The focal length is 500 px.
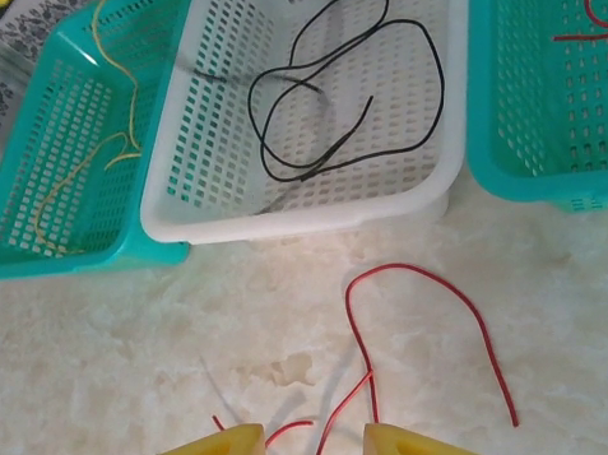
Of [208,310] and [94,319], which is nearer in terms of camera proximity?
[208,310]

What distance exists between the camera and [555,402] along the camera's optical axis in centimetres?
30.3

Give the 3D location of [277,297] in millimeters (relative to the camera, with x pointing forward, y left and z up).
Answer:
(444, 24, -63)

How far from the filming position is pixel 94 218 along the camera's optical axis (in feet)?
2.054

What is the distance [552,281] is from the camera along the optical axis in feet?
1.092

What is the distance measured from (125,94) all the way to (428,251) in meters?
0.504

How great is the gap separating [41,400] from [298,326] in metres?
0.338

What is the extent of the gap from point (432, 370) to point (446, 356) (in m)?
0.014

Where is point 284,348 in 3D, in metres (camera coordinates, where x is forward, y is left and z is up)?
(0.418, 0.016, -0.102)

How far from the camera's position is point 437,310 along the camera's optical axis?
0.365 metres

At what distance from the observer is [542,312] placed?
1.076ft

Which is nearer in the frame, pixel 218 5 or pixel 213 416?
pixel 213 416

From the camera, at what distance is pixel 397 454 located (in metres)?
0.074

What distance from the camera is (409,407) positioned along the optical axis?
34.7 cm

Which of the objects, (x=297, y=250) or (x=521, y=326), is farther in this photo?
(x=297, y=250)

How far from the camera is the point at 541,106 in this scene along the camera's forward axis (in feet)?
1.203

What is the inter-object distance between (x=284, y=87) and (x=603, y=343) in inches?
14.96
